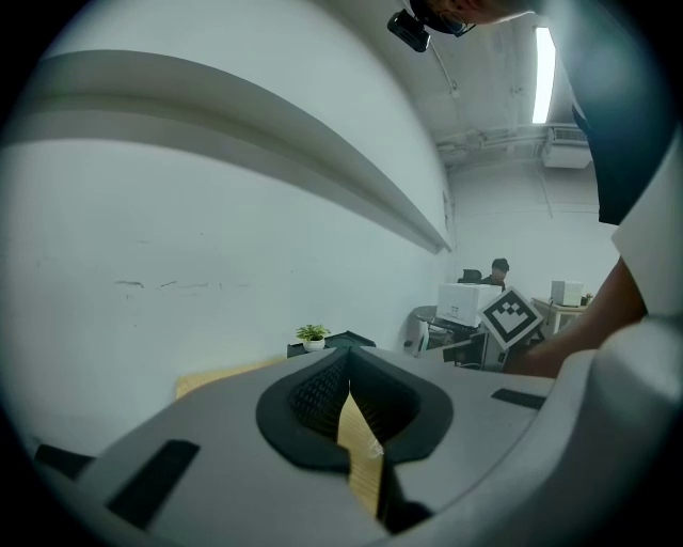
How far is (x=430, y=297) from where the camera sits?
6.387 feet

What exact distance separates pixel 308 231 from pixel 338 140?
33.8 centimetres

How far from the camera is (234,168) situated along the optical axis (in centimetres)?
35.9

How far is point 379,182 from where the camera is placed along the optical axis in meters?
0.723

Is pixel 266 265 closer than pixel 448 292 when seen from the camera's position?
Yes

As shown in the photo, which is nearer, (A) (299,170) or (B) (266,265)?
(B) (266,265)

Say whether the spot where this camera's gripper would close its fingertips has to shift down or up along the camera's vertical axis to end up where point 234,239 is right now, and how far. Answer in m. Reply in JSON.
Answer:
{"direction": "up", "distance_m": 0.142}

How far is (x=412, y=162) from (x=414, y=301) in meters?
1.193

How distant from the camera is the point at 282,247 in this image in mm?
494

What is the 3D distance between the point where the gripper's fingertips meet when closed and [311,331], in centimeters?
35.2

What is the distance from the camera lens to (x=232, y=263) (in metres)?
0.384

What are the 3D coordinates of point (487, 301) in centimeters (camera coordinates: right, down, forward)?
(89.4, 18.4, 80.1)

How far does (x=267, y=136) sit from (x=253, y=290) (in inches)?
19.94

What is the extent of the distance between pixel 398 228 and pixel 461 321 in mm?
764

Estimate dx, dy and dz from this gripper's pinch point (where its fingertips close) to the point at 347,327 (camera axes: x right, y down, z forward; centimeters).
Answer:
(0.9, 21.1, 63.6)

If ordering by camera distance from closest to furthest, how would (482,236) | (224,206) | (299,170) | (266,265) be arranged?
(224,206) < (266,265) < (299,170) < (482,236)

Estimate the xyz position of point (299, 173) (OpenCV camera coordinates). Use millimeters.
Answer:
(-161, -359, 519)

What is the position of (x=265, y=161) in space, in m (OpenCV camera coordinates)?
(-0.250, -0.352, 0.423)

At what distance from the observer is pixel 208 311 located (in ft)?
1.111

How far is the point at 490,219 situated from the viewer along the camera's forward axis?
2.119 meters

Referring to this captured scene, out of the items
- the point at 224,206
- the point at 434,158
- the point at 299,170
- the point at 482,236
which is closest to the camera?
the point at 224,206

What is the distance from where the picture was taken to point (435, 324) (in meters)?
0.952

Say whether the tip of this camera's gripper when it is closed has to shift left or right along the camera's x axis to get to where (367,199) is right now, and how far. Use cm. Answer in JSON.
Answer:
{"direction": "right", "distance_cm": 12.3}

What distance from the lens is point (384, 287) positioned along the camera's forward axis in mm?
998

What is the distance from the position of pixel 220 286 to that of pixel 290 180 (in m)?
0.409

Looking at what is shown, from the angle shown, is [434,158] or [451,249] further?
[451,249]

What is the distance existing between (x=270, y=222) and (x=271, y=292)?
8.48 inches
